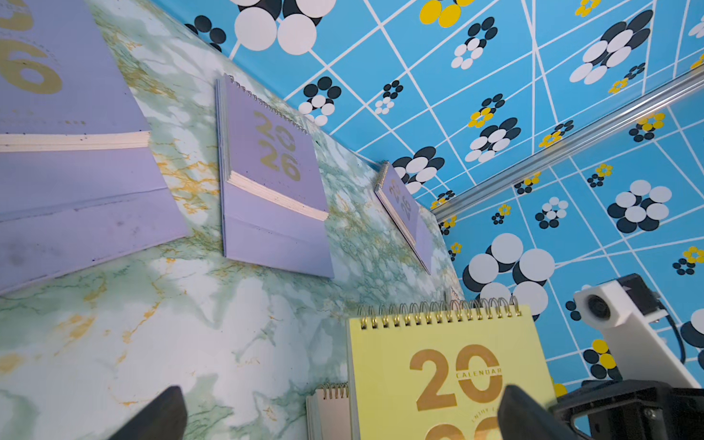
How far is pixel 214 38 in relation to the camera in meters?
0.422

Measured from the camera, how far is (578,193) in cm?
83.5

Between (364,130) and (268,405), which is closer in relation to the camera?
(268,405)

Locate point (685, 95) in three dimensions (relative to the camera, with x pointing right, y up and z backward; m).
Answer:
(0.736, 0.259, -0.746)

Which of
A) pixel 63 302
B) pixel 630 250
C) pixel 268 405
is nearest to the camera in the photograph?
pixel 63 302

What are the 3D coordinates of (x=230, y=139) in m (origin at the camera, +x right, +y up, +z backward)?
(-0.126, 0.078, -0.326)

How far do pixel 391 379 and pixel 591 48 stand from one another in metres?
0.683

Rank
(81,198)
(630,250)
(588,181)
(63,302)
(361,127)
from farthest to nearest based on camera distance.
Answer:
(588,181)
(630,250)
(361,127)
(81,198)
(63,302)

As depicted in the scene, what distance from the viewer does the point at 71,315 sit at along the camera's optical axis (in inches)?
6.93

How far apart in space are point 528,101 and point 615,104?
0.249m

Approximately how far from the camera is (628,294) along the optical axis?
0.279 metres

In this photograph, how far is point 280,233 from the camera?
347mm

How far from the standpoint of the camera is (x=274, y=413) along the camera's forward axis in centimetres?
25.8

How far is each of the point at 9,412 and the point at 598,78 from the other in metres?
0.923

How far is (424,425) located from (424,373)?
0.031 meters

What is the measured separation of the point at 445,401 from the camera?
0.227 metres

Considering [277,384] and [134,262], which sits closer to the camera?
[134,262]

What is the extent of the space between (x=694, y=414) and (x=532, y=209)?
28.29 inches

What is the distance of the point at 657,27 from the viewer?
601 millimetres

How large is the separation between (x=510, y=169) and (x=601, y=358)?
1.514 feet

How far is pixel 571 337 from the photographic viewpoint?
77.1cm

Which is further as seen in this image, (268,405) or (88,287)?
(268,405)

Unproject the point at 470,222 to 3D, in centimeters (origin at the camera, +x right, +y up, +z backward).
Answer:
(34.9, -0.7, -97.0)
